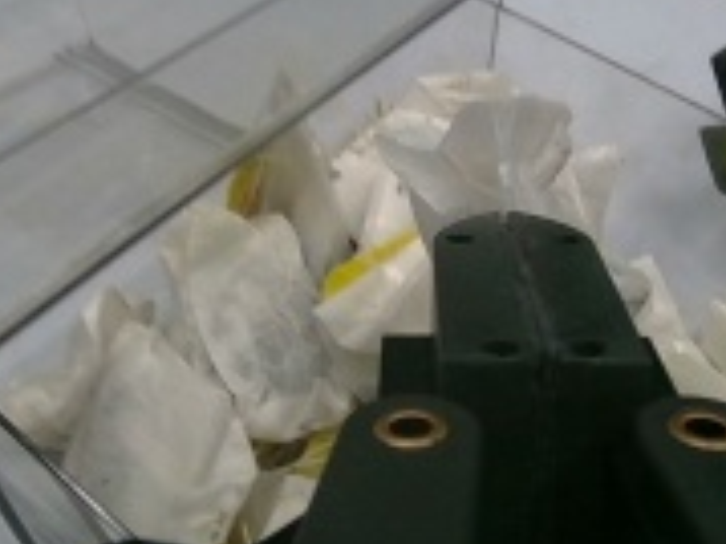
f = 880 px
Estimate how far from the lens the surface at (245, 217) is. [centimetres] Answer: About 21.3 centimetres from the camera.
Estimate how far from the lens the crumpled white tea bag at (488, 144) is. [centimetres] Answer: About 16.2 centimetres from the camera.
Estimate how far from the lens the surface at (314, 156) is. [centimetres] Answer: About 19.7 centimetres from the camera.
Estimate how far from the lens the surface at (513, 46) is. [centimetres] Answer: About 21.3 centimetres from the camera.
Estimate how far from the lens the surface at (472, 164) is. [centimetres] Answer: About 16.2 centimetres from the camera.
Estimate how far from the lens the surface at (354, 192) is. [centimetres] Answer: About 20.7 centimetres from the camera.
